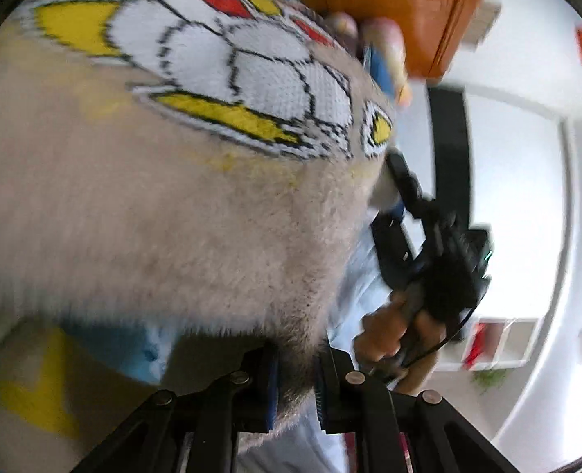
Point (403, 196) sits 18.3 centimeters from the camera.
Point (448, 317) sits 17.1 centimeters from the camera.
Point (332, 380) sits 7.3 centimeters from the camera.
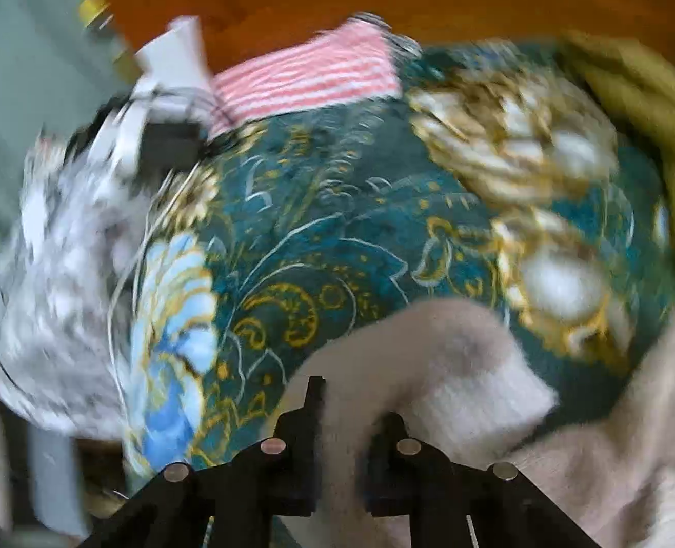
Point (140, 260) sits 28.4 centimeters from the camera.
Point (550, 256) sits 18.4 centimeters from the camera.
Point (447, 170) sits 24.0 centimeters from the camera.
